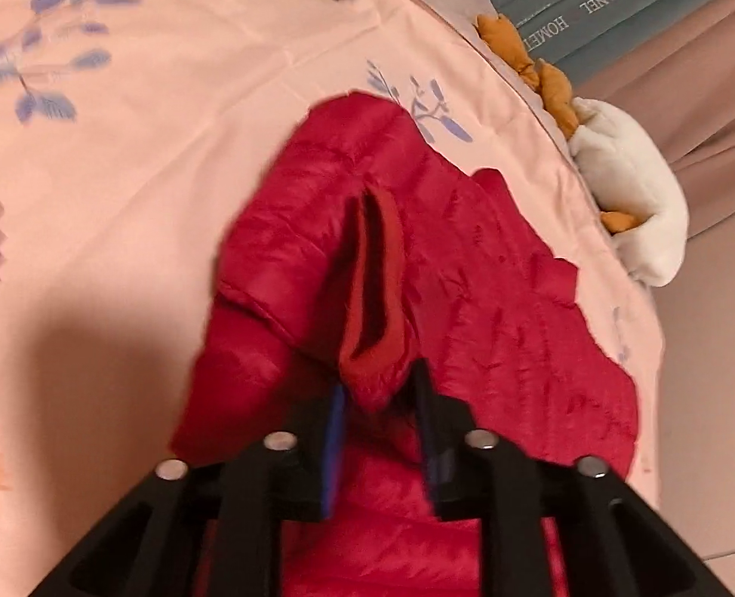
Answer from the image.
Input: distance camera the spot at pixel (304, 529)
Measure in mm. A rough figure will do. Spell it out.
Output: One hundred seventeen millimetres.
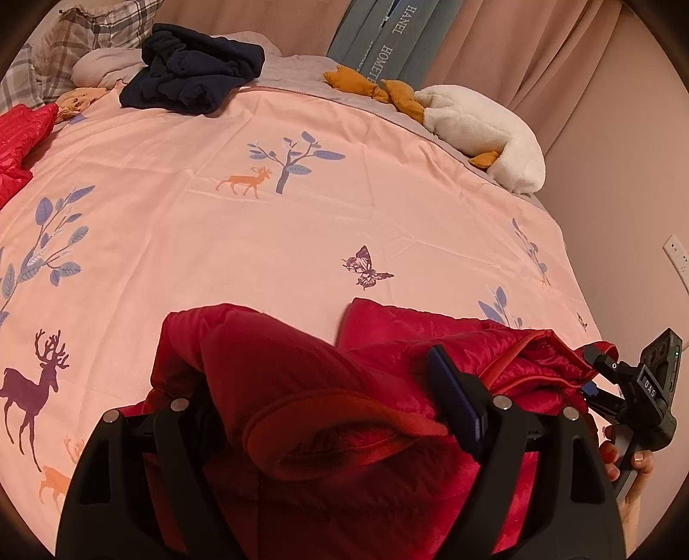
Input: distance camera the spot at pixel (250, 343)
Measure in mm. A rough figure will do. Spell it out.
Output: Eighty millimetres.
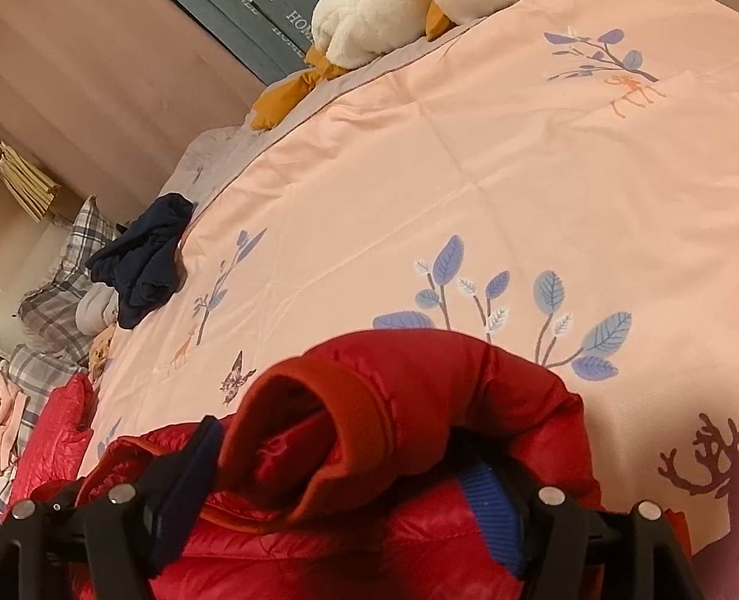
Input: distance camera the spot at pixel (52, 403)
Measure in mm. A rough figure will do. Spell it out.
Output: Six hundred thirty-six millimetres.
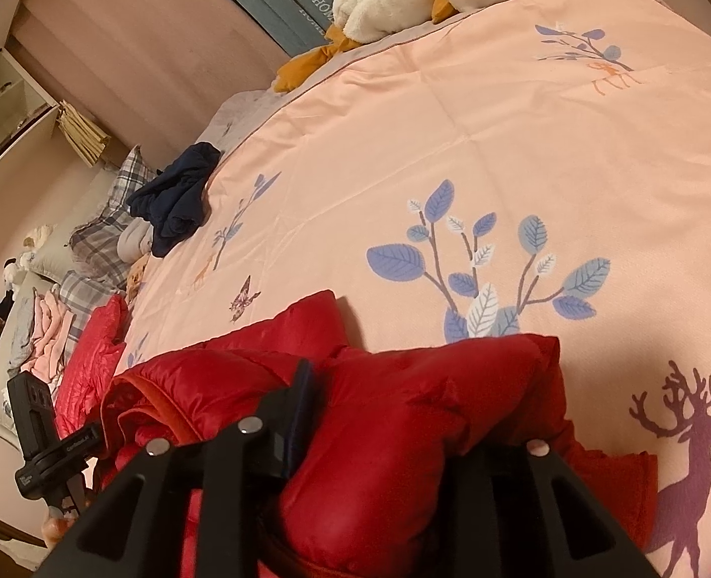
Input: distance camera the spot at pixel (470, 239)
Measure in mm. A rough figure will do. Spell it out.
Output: One hundred eighty-seven millimetres.
